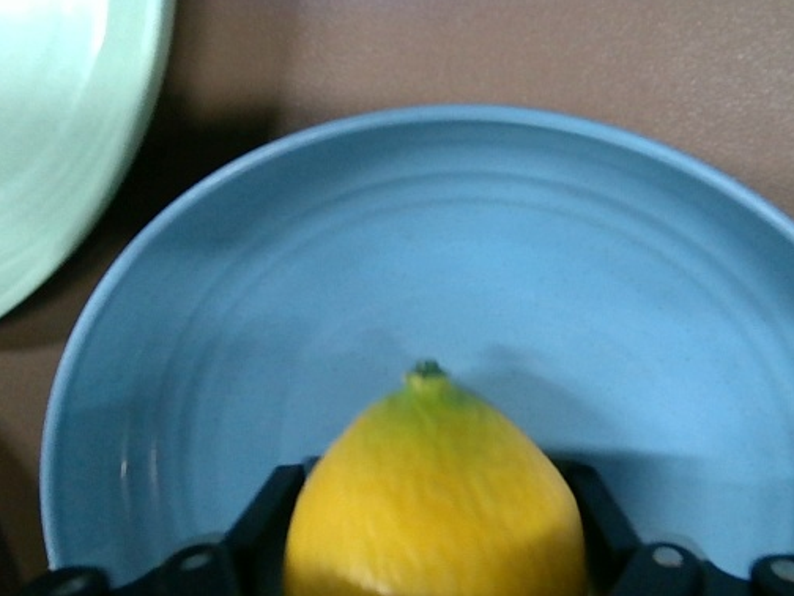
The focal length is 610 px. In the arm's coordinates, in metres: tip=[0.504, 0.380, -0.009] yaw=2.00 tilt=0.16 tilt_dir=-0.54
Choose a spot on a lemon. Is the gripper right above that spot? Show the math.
Lemon: pixel (435, 525)
Spot straight below the gripper: (439, 483)
Gap right in the picture ~ 0.011 m
Gap up in the picture ~ 0.028 m (measured parallel to the ground, though from here the point appears below the landing spot)
Picture right, in the arm's axes = (cos(yaw), sin(yaw)) = (cos(2.00), sin(2.00)) = (-0.416, 0.909)
Picture up, in the arm's axes = (-sin(yaw), cos(yaw)) = (-0.909, -0.416)
Move = gap right * picture right + gap up * picture up = 0.011 * (-0.416, 0.909) + 0.028 * (-0.909, -0.416) = (-0.030, -0.002) m
New position = tip + move = (0.504, 0.380) + (-0.030, -0.002) = (0.474, 0.378) m
Distance to move = sqrt((-0.030)**2 + (-0.002)**2) = 0.030 m
Lined up (within 0.02 m)? 0.030 >= 0.02, so no
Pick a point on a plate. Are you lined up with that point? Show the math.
Plate: pixel (641, 312)
Spot straight below the gripper: (439, 483)
Gap right in the picture ~ 0.049 m
Gap up in the picture ~ 0.052 m
Picture right, in the arm's axes = (cos(yaw), sin(yaw)) = (cos(2.00), sin(2.00)) = (-0.416, 0.909)
Picture up, in the arm's axes = (-sin(yaw), cos(yaw)) = (-0.909, -0.416)
Move = gap right * picture right + gap up * picture up = 0.049 * (-0.416, 0.909) + 0.052 * (-0.909, -0.416) = (-0.068, 0.023) m
New position = tip + move = (0.504, 0.380) + (-0.068, 0.023) = (0.436, 0.403) m
Distance to move = sqrt((-0.068)**2 + 0.023**2) = 0.072 m
Lined up (within 0.02 m)? 0.072 >= 0.02, so no
